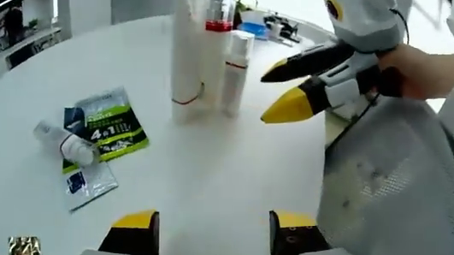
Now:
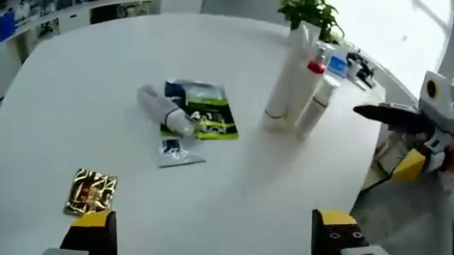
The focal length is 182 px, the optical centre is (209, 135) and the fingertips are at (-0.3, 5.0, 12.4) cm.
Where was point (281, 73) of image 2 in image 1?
[173, 45]
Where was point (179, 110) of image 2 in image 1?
[71, 138]
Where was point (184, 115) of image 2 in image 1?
[79, 141]
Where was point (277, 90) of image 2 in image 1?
[176, 68]
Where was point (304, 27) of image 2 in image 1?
out of view
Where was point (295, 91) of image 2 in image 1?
[200, 63]
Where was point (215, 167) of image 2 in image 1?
[132, 187]
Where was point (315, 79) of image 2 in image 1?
[221, 39]
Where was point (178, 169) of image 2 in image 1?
[91, 206]
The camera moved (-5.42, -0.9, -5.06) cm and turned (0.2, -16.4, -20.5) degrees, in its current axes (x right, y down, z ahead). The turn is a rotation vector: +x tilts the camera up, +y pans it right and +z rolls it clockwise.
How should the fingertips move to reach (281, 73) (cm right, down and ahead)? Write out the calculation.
In image 1: (173, 45)
Lens distortion: noticeable, but triangulation still works here
Without the rotation = (173, 45) rotated by (-0.2, 16.4, 20.5) degrees = (258, 47)
Parallax in y = 47 - 73 = -26 px
Pixels from centre = 47 - 135 = -88 px
Depth = (focal length × move down - pixels from centre × move ahead) / parallax = (182 × (-0.9) - (-88) × (-5.06)) / (-26) = (-163.8 - 445.28) / (-26) = -609.08 / (-26) = 23.4 cm
Right of the camera ≈ 10.3 cm
Down from the camera ≈ -8.9 cm
From the fingertips = (right, down, depth) - fingertips = (10.3, -8.9, 23.4) - (-0.3, 5.0, 12.4) = (10.6, -13.9, 11.0) cm
Between the fingers? no
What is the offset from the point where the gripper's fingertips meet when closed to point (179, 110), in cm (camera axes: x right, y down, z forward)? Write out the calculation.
In image 1: (71, 138)
Lens distortion: too large to triangulate
Depth by eye ≈ 25.4 cm
Right of the camera = (x - centre x) × depth / focal length = (179 - 209) × 25.4 / 182 = -4.2 cm
Down from the camera = (y - centre y) × depth / focal length = (110 - 135) × 25.4 / 182 = -3.5 cm
From the fingertips = (right, down, depth) - fingertips = (-4.2, -3.5, 25.4) - (-0.3, 5.0, 12.4) = (-3.9, -8.5, 13.0) cm
Between the fingers? no
